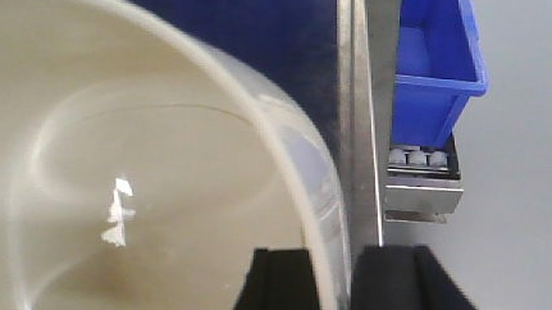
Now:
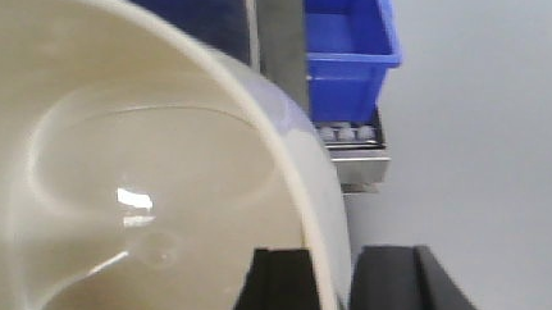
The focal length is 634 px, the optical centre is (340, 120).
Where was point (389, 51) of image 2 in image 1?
[474, 78]
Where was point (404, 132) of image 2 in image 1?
[473, 156]
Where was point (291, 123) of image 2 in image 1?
moved
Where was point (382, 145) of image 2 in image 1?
[455, 174]
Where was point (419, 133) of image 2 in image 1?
[489, 159]
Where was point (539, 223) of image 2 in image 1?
out of view
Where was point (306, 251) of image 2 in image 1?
on the gripper
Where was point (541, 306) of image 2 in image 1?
out of view
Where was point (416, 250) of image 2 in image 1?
on the gripper
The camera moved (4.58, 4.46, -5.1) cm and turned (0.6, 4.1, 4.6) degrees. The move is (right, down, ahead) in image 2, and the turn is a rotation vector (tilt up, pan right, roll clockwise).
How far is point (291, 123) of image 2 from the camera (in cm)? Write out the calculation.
In image 1: it moved, so can't triangulate
Depth ≈ 13.0 cm
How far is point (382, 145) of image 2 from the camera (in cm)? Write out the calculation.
In image 1: (455, 174)
Lens distortion: small
Corrected for the turn = (455, 174) rotated by (-0.6, -4.1, -4.6) degrees = (413, 173)
Disparity in x = 413 - 382 = 31 px
Pixels from centre = 413 - 340 = 73 px
Depth = (focal length * move right - pixels from centre * move ahead) / disparity = (634 * 4.58 - 73 * (-5.1)) / 31 = (2903.72 - (-372.3)) / 31 = 3276.02 / 31 = 105.7 cm
